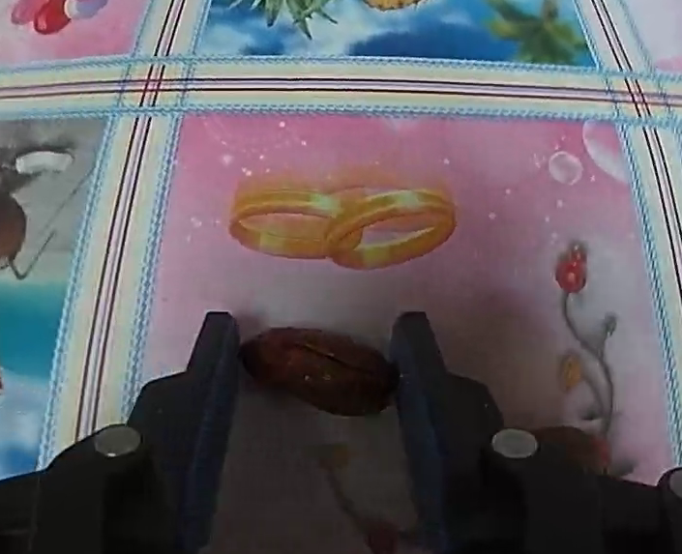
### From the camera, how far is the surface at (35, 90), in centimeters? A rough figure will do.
The camera is 16 centimeters from the surface at (35, 90).

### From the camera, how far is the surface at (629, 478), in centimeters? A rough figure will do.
The camera is 12 centimeters from the surface at (629, 478).

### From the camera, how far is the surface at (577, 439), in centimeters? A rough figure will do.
The camera is 12 centimeters from the surface at (577, 439).

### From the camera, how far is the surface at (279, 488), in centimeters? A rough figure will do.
The camera is 12 centimeters from the surface at (279, 488).

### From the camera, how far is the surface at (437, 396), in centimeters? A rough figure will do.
The camera is 10 centimeters from the surface at (437, 396).

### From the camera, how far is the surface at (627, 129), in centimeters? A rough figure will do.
The camera is 15 centimeters from the surface at (627, 129).

